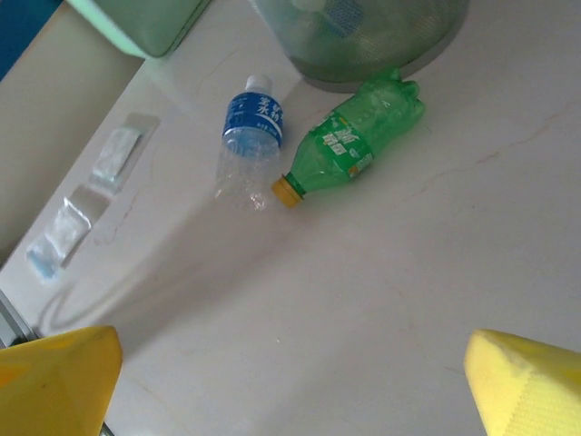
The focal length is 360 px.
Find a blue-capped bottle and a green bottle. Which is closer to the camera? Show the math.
Blue-capped bottle: at (249, 163), depth ≈ 36.8 cm
Green bottle: at (338, 149), depth ≈ 31.5 cm
Depths: 31.5 < 36.8
Answer: green bottle
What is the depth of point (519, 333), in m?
0.249
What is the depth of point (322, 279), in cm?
32.8
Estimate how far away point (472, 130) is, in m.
0.324
